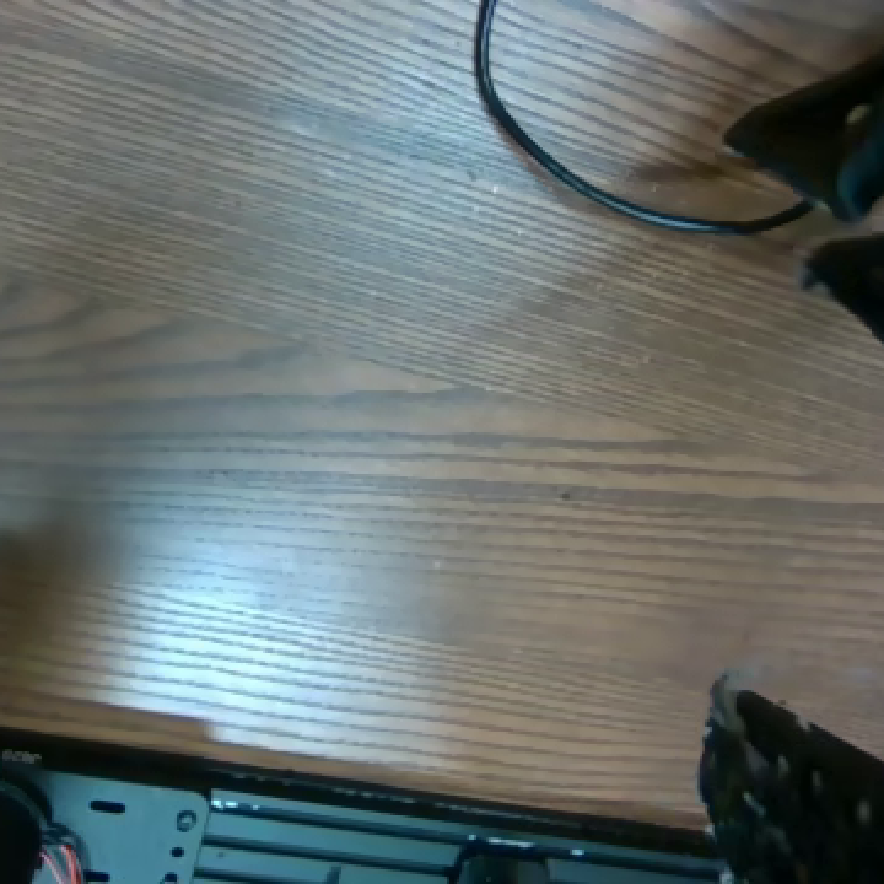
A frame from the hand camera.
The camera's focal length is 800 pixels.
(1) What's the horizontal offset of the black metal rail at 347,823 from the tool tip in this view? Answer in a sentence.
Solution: In the left-right direction, the black metal rail at 347,823 is displaced from the claw by 1.2 cm right.
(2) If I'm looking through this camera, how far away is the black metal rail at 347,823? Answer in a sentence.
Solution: The estimated depth of the black metal rail at 347,823 from the camera is 37.7 cm.
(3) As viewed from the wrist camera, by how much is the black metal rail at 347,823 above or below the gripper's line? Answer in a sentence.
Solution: Measured in the wrist cam image, the black metal rail at 347,823's vertical distance from the end effector's aim line is 25.6 cm down.
